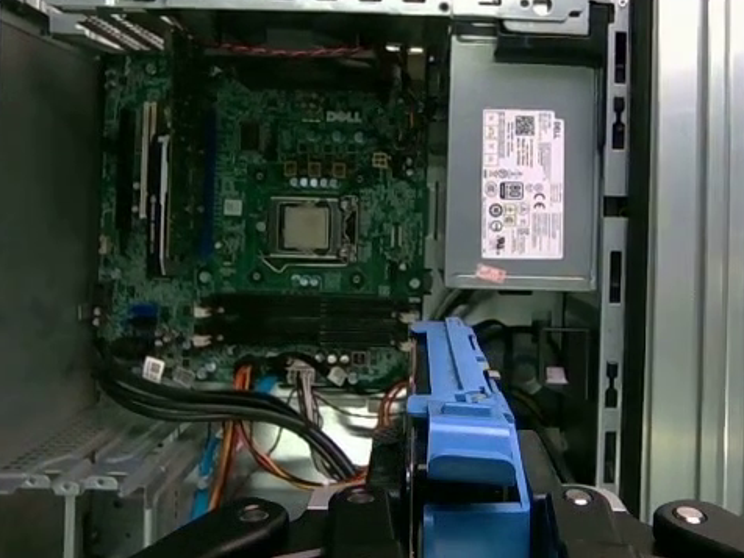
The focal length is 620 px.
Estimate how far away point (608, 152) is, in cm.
31.4
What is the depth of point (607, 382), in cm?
31.2
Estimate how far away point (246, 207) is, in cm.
46.1
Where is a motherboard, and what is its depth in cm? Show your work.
Position in the image: (266, 178)
Endpoints: (103, 211), (427, 224)
Apparent span = √((427 - 103)² + (224 - 211)²) = 324 px
Actual span ≈ 24.3 cm
Depth = focal length × actual span / apparent span = 620 × 24.3 / 324 = 46.5 cm
